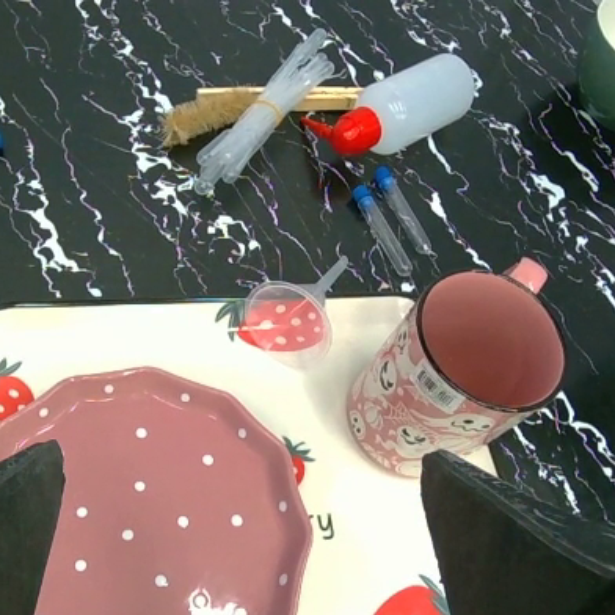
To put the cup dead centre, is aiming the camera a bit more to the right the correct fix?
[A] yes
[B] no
[A]

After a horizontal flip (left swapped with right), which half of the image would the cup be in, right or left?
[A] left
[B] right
[A]

